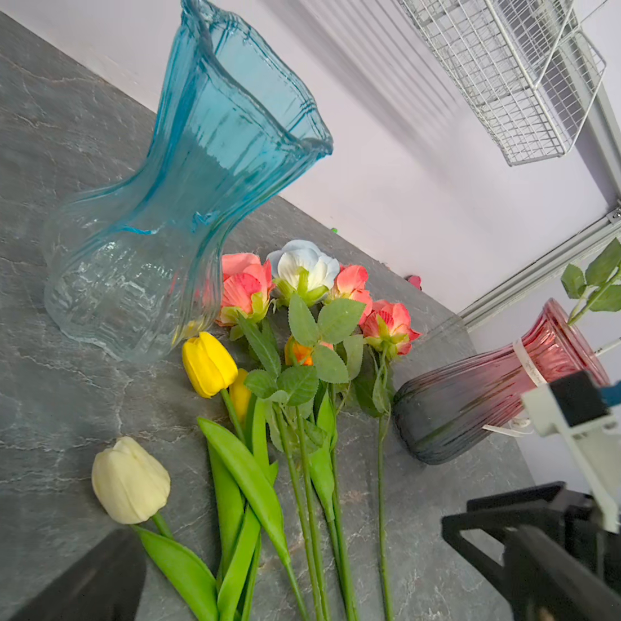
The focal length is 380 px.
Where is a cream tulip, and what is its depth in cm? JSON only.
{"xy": [130, 480], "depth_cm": 20.6}
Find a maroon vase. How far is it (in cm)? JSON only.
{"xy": [461, 398], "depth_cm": 43.7}
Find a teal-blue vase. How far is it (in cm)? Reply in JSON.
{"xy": [134, 240], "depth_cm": 21.1}
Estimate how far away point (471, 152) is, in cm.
62.2
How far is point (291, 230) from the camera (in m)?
0.542
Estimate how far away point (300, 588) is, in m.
0.282
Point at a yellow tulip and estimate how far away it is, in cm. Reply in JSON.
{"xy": [205, 358], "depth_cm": 27.3}
